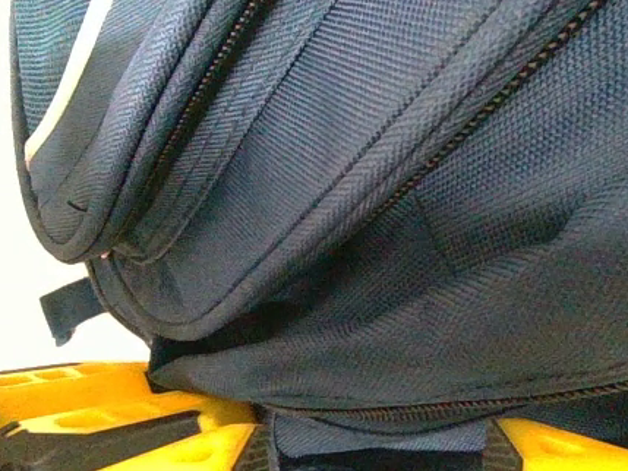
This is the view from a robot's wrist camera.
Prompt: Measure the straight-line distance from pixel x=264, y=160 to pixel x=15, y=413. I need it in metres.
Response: 0.108 meters

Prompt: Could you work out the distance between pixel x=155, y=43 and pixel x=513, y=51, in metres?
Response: 0.063 meters

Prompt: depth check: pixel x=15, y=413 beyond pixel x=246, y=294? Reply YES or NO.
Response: YES

